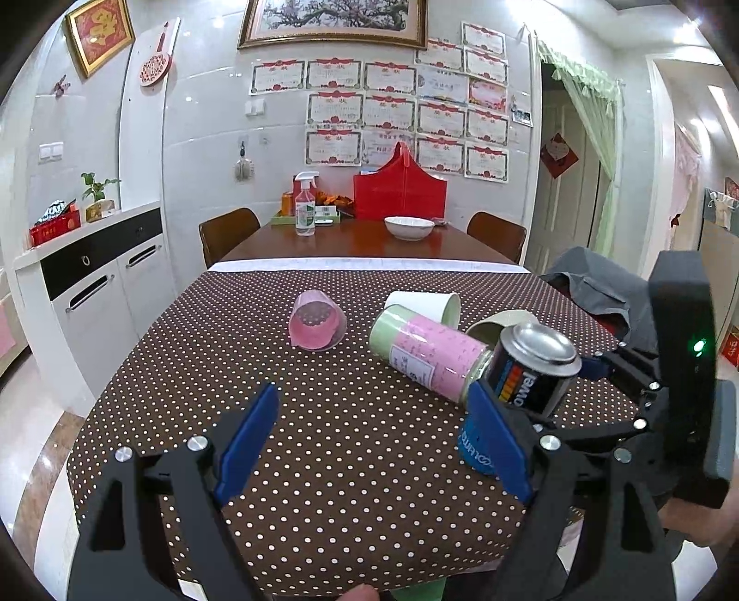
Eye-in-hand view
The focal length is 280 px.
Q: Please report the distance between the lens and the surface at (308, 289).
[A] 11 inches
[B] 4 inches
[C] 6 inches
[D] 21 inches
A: [D] 21 inches
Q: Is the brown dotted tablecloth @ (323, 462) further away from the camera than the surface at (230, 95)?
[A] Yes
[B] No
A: [B] No
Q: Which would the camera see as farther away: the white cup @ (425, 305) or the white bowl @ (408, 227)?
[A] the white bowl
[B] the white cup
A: [A] the white bowl
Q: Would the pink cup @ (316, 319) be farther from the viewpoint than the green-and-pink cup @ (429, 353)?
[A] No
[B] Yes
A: [B] Yes
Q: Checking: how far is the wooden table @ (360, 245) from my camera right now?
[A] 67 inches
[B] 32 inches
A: [B] 32 inches
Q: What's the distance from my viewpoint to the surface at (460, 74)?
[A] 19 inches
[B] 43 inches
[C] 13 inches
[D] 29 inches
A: [B] 43 inches
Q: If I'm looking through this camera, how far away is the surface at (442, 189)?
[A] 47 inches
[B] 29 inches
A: [A] 47 inches
